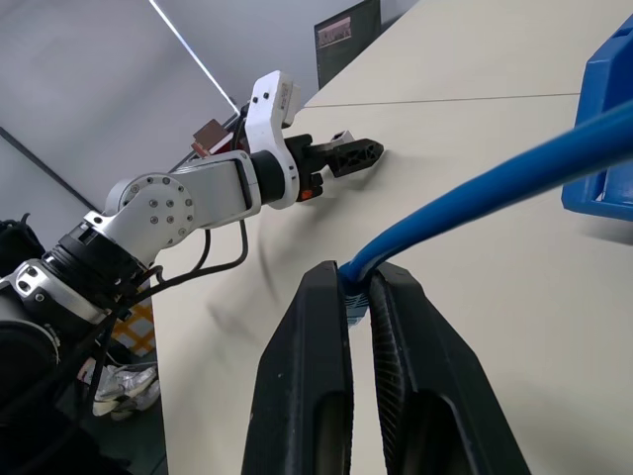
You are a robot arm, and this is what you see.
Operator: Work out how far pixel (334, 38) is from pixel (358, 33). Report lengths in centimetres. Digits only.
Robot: 9.2
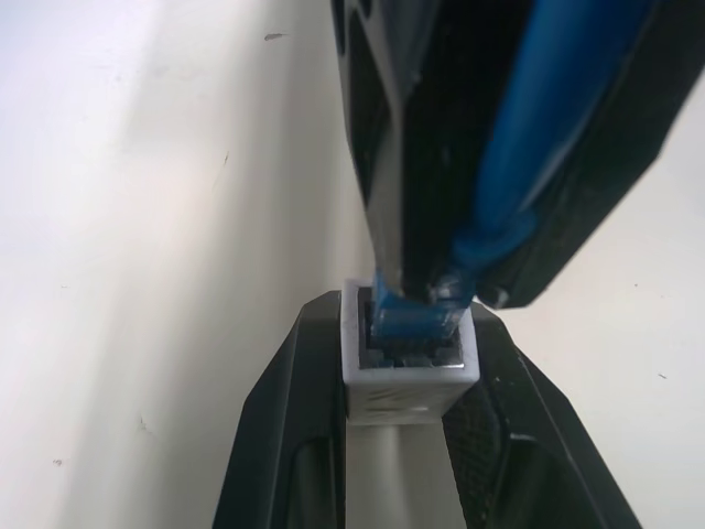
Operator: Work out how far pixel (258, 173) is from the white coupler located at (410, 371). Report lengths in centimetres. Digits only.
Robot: 8.3
